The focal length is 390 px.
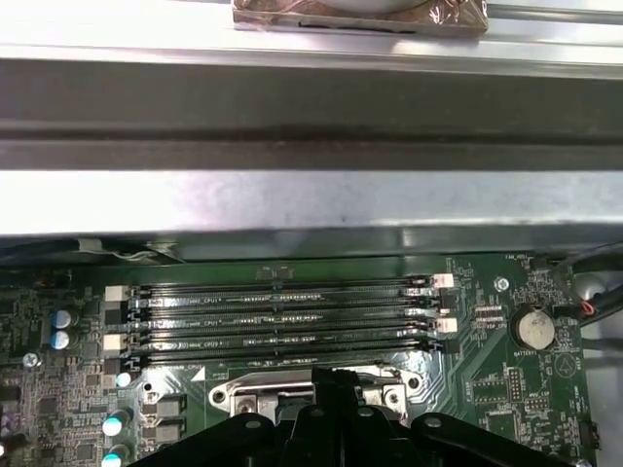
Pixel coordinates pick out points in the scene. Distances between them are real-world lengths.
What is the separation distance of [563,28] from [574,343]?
0.21m

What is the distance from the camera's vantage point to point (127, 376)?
170 mm

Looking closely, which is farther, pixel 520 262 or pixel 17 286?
pixel 520 262

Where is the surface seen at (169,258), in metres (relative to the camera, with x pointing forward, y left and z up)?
(0.170, 0.062, -0.008)

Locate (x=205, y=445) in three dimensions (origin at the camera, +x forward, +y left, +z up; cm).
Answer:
(9.6, 2.6, -5.2)

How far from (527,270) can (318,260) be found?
0.12 meters

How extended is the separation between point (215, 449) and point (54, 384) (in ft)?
0.40

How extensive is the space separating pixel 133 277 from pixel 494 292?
18.4 centimetres

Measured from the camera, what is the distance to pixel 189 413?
0.588ft

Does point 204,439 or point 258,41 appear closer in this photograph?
point 204,439

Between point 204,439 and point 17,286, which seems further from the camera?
point 17,286

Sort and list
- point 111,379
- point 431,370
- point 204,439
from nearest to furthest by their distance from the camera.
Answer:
point 204,439 < point 111,379 < point 431,370

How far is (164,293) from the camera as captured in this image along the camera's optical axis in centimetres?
18.3

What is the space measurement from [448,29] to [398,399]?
22.3cm

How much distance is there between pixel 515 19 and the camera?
0.26m

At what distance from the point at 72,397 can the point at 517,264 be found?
0.23 meters

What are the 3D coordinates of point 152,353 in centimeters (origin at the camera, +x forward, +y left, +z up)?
(17.8, 7.3, -5.3)

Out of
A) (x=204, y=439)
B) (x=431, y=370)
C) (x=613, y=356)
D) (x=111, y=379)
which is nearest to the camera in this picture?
(x=204, y=439)

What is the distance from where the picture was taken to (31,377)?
0.569 feet

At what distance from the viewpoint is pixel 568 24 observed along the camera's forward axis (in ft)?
0.85

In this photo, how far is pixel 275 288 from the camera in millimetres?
190

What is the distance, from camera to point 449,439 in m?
0.10

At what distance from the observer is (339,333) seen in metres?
0.19
